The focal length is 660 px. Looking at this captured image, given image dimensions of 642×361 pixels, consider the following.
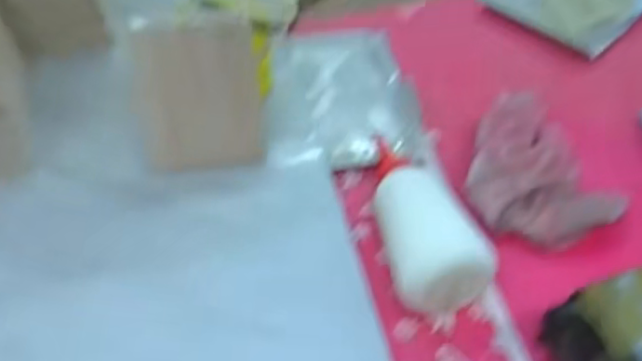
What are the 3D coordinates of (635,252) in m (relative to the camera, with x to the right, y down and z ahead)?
(0.229, 0.052, 0.481)

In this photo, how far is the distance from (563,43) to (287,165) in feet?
0.987

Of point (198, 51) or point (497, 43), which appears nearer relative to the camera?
point (198, 51)

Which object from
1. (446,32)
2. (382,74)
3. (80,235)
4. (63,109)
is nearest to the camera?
(80,235)

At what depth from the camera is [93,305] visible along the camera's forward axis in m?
0.457

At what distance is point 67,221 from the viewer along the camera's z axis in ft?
1.605

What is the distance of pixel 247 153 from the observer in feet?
1.706

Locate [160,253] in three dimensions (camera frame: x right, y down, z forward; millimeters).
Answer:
(-117, 53, 483)

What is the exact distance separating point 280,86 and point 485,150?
7.52 inches

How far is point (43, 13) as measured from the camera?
0.554 metres

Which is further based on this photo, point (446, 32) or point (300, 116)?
point (446, 32)

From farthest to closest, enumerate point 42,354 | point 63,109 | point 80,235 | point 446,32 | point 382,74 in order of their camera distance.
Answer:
1. point 446,32
2. point 382,74
3. point 63,109
4. point 80,235
5. point 42,354

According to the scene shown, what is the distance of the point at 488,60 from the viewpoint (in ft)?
2.103

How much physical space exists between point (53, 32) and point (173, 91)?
0.152 m

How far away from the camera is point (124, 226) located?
0.492 meters

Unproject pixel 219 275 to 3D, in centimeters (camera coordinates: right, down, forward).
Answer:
(-7.3, 6.8, 47.4)

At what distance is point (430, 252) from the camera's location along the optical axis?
1.410 ft

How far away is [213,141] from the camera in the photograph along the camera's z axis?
0.510 m

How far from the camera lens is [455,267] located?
0.423 metres

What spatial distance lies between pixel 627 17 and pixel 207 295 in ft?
1.505

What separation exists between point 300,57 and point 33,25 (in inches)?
9.03

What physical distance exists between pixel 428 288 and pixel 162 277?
0.188m

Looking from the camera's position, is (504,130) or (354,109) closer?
(504,130)
